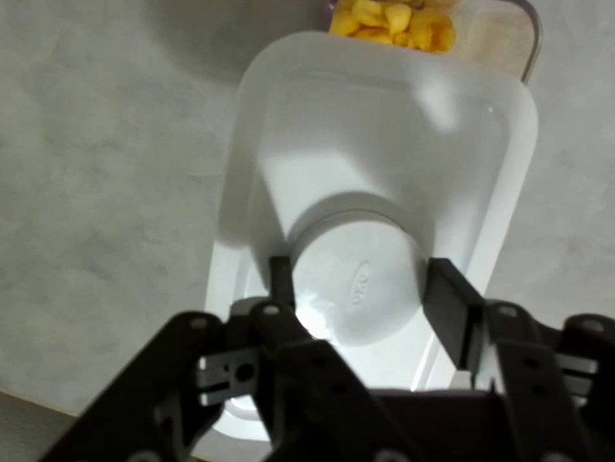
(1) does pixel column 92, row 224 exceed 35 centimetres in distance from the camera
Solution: yes
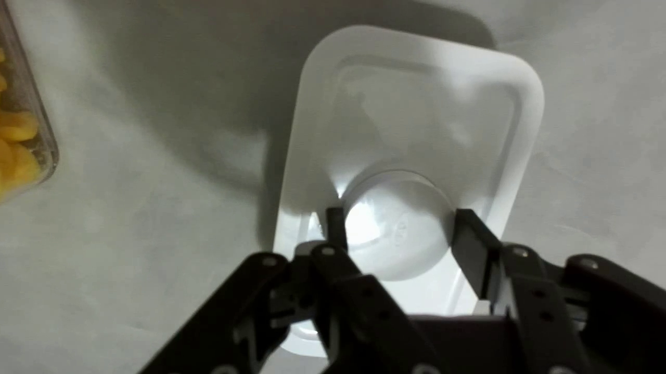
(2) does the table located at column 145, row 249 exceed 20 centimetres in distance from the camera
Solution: yes
